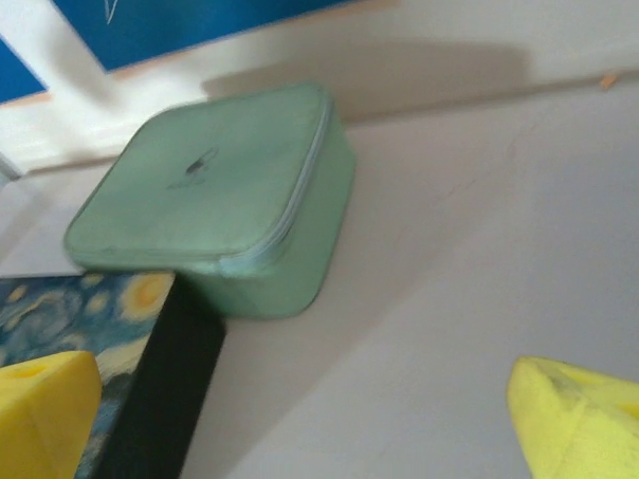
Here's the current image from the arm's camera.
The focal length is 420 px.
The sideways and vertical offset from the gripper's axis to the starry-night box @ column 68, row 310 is 19.4cm left and 14.4cm down.
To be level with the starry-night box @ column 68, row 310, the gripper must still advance 20.2cm.
